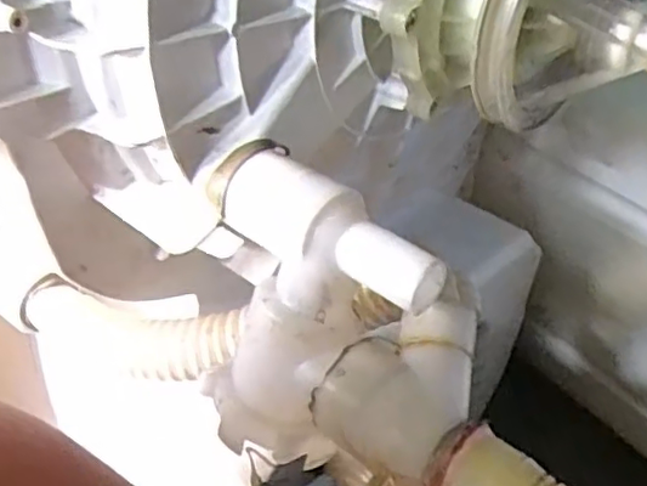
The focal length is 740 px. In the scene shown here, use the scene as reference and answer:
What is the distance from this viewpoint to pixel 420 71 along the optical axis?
0.358 metres

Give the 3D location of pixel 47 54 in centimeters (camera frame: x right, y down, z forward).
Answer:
(-11.7, -8.0, 30.9)

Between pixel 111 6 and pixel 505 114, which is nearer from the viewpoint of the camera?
pixel 111 6

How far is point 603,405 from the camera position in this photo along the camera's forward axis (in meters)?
0.705

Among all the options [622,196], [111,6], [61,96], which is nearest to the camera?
[111,6]

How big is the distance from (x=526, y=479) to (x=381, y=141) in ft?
0.707

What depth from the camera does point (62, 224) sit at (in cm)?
36.8

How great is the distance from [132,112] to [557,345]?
52.9 centimetres

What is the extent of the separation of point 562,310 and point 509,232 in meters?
0.139

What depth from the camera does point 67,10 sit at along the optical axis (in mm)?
298

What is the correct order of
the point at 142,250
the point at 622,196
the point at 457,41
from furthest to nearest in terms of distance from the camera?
the point at 622,196, the point at 142,250, the point at 457,41

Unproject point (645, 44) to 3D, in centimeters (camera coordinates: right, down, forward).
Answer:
(14.0, -8.6, 32.0)

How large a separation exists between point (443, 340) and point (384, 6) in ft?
0.501

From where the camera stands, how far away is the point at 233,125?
1.128 feet

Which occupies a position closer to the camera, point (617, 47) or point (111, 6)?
point (111, 6)

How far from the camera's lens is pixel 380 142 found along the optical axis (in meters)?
0.429

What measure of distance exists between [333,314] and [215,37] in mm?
130

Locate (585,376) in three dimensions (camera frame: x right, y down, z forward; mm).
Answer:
(251, 127, 708)

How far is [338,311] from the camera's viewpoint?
0.322m

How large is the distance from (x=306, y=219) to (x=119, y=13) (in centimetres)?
11.2

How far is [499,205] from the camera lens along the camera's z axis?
27.43 inches

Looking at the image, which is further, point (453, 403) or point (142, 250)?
point (142, 250)

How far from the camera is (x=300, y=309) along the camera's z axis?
12.73 inches
